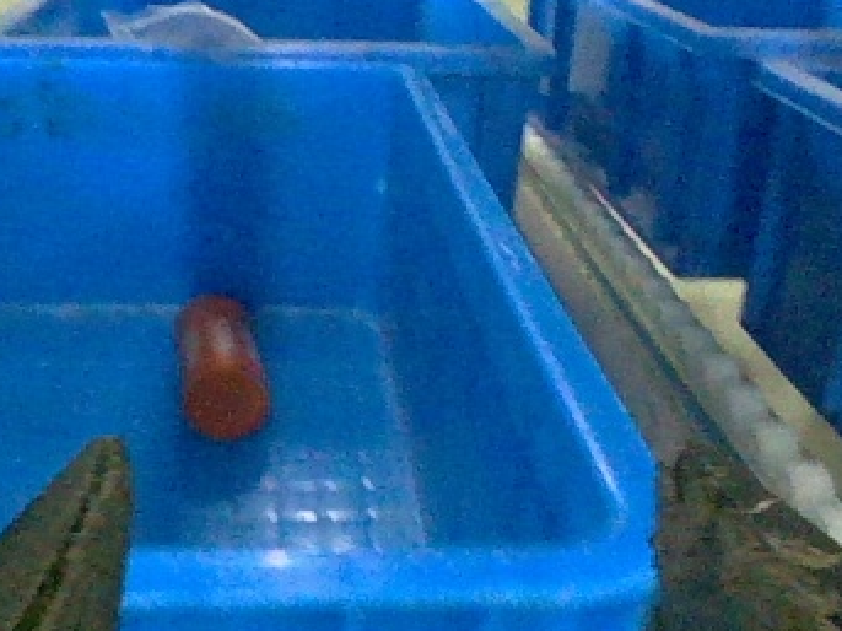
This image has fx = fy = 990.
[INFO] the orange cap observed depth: 19 inches
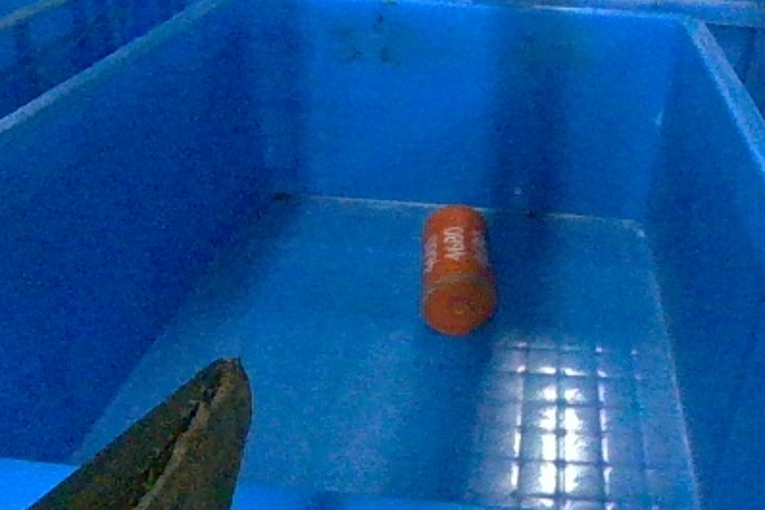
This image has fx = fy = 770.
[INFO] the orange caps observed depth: 18 inches
